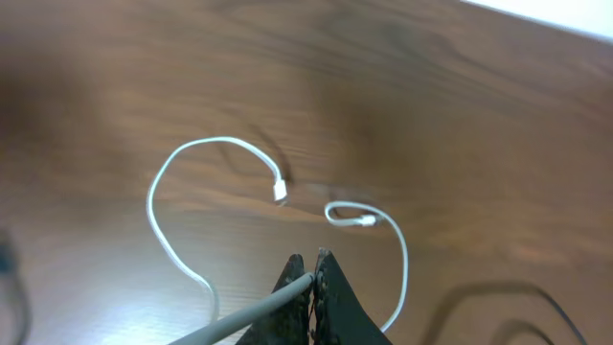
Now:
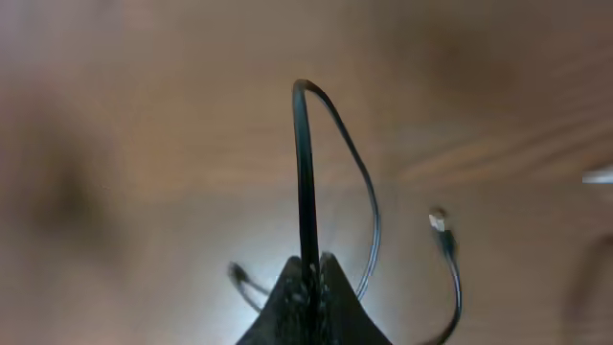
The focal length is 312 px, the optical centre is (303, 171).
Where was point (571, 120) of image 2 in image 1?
[457, 205]
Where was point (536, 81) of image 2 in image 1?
[441, 170]
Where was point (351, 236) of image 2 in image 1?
[275, 267]
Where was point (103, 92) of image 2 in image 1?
[36, 55]
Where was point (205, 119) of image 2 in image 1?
[156, 121]
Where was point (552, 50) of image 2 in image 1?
[454, 150]
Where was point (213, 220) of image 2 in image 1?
[136, 227]
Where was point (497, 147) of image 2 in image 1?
[407, 213]
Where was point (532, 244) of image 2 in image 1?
[416, 297]
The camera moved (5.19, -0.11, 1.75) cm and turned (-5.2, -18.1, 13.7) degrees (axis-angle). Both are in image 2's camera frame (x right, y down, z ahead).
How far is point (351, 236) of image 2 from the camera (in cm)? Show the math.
Match in image 1: (275, 267)
Lens distortion: small
With the camera's turn undone = (275, 267) rotated by (5.2, 18.1, -13.7) degrees = (394, 231)
Disparity in x = 394 − 351 = 43 px
Pixels from centre = 394 − 303 = 91 px
Depth = (focal length × move right − pixels from centre × move ahead) / disparity = (312 × 5.19 − 91 × 1.75) / 43 = (1619.28 − 159.25) / 43 = 1460.03 / 43 = 34.0 cm
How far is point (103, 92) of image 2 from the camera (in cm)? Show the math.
Match in image 1: (36, 55)
Lens distortion: small
With the camera's turn undone = (36, 55) rotated by (5.2, 18.1, -13.7) degrees = (151, 93)
Disparity in x = 151 − 103 = 48 px
Pixels from centre = 151 − 303 = -152 px
Depth = (focal length × move right − pixels from centre × move ahead) / disparity = (312 × 5.19 − (-152) × 1.75) / 48 = (1619.28 − (-266)) / 48 = 1885.28 / 48 = 39.3 cm
